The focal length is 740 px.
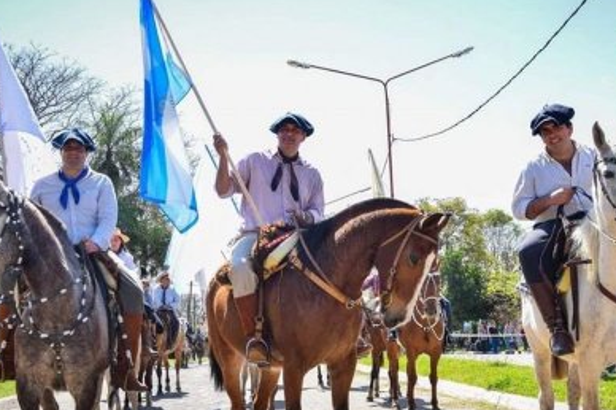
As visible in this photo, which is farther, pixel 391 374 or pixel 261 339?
pixel 391 374

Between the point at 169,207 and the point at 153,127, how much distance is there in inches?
34.9

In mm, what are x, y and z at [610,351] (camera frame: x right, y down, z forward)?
(2504, 1215, 6006)

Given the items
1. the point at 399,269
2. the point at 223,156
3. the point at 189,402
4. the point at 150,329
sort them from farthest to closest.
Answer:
the point at 189,402 > the point at 150,329 > the point at 223,156 > the point at 399,269

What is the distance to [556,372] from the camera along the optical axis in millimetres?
6999

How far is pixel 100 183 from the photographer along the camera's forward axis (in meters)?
7.42

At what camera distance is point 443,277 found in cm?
6592

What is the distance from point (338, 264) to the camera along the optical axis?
6.11 metres

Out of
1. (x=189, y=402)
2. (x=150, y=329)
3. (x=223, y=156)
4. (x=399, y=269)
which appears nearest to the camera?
(x=399, y=269)

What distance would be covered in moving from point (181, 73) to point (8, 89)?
10.7ft

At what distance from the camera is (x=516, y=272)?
7317 cm

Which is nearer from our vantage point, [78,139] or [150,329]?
[78,139]

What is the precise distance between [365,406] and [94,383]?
9.34 meters

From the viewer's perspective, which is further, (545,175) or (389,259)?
(545,175)

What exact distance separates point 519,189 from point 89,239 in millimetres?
4152

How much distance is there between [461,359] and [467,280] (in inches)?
1509

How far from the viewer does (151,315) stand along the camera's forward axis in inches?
553

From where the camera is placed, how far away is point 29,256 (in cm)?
592

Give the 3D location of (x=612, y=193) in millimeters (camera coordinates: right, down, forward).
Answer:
(2394, -93, 5759)

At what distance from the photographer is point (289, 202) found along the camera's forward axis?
7.28 metres

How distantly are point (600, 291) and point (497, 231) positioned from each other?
240 ft

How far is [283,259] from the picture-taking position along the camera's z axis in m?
6.40

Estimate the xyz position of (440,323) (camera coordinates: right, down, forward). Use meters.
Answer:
(2.46, 2.19, 13.54)
